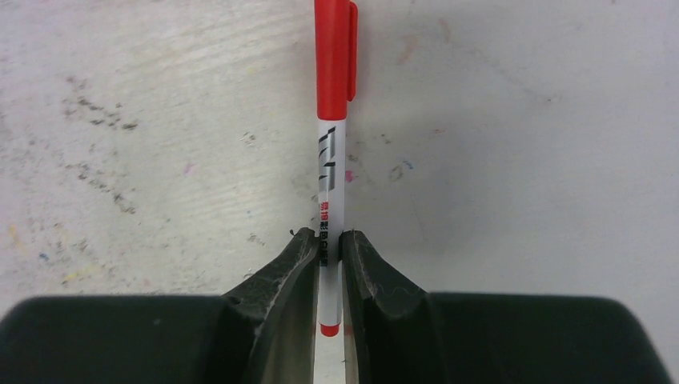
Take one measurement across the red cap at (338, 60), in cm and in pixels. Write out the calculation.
Physical span: about 1.4 cm
Edges: (316, 60), (355, 60)
Span in pixels = 355 - 316 = 39 px
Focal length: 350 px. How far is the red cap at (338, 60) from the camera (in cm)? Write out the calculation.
Distance from the camera = focal length * physical span / span in pixels = 350 * 1.4 / 39 = 12.6 cm
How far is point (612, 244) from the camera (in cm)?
16.5
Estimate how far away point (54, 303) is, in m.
0.031
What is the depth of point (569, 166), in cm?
15.1
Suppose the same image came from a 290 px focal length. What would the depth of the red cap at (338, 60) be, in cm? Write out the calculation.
Distance from the camera = focal length * physical span / span in pixels = 290 * 1.4 / 39 = 10.4 cm
